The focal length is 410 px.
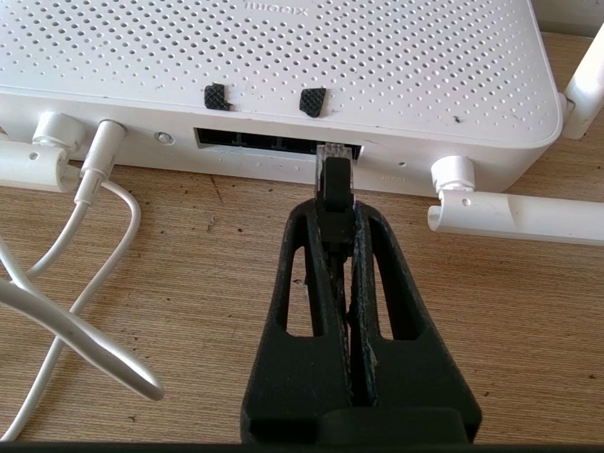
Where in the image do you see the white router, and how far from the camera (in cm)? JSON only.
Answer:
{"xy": [255, 68], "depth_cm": 13.5}

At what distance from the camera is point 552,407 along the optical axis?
130 millimetres

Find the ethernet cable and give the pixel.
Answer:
(335,185)

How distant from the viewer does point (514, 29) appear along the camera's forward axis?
151 millimetres

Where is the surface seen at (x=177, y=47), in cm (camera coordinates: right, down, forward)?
(-4.2, -6.0, 13.7)

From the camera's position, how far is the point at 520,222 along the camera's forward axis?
13.1cm

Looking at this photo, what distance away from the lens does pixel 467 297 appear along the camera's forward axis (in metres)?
0.147

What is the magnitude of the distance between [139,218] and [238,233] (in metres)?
0.036

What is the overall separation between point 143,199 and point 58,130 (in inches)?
1.42

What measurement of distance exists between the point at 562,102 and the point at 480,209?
61 mm

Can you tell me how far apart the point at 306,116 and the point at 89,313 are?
0.095 m

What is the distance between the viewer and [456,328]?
14.1cm

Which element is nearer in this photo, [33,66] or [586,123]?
[33,66]

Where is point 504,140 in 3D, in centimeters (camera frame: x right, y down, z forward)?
(6.5, -2.7, 13.2)

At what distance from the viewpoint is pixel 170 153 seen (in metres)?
0.149

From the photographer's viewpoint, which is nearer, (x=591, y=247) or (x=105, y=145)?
(x=105, y=145)

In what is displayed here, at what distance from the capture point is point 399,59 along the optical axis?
0.461ft

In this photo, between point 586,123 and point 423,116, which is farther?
point 586,123

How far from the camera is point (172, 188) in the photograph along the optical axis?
0.157 meters
